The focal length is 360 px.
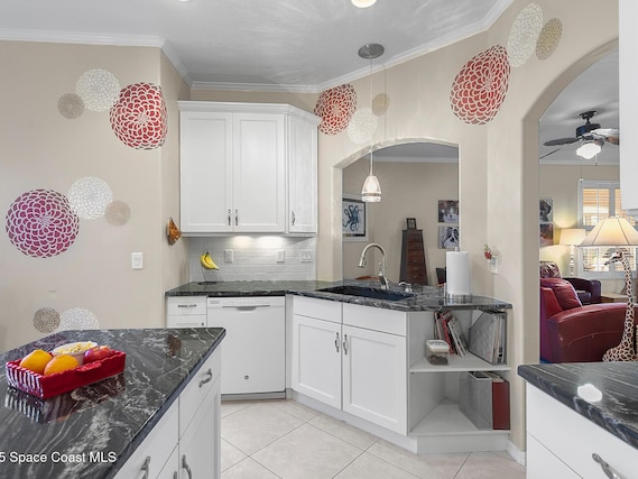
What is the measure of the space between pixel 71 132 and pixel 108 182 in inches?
17.2

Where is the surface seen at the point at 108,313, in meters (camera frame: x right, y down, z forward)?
(-1.56, 0.55, 2.71)

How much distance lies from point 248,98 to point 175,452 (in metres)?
3.11

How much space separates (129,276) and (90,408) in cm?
199

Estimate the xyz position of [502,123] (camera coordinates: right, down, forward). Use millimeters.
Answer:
(1189, -746, 2343)

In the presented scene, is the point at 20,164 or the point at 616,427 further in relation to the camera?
the point at 20,164

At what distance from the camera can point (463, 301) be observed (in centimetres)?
234

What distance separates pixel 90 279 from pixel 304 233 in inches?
67.7

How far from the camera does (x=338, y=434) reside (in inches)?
98.4

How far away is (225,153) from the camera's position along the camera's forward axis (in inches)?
124

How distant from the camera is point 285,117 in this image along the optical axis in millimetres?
3216

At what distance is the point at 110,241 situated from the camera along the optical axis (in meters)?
2.71

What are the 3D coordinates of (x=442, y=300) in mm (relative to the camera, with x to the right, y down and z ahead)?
(814, 400, 2395)

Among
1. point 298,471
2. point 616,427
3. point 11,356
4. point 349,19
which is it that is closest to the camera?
point 616,427

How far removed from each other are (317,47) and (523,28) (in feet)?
4.68

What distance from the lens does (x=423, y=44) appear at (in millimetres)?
2790

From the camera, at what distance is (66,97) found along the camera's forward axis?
105 inches

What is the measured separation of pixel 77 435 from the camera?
803 millimetres

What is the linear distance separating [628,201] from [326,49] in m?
2.46

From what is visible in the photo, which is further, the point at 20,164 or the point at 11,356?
the point at 20,164

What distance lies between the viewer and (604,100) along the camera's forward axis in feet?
12.6

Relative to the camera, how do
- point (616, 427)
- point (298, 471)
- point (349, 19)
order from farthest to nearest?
point (349, 19) > point (298, 471) > point (616, 427)

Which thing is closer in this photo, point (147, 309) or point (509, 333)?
point (509, 333)
